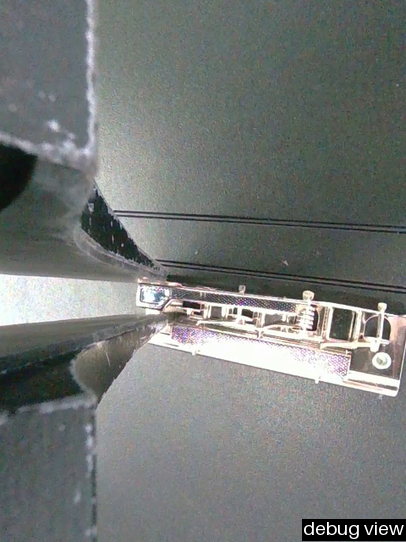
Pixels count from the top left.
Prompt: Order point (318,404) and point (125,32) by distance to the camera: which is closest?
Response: point (318,404)

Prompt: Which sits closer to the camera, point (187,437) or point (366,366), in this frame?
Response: point (366,366)

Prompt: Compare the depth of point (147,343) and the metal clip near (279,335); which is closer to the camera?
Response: metal clip near (279,335)

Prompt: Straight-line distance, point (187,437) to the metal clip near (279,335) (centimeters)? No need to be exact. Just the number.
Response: 6

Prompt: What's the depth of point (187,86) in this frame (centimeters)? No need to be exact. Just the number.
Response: 15

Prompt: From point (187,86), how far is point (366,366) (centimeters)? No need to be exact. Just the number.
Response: 13

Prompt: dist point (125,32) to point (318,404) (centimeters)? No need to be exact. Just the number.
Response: 17

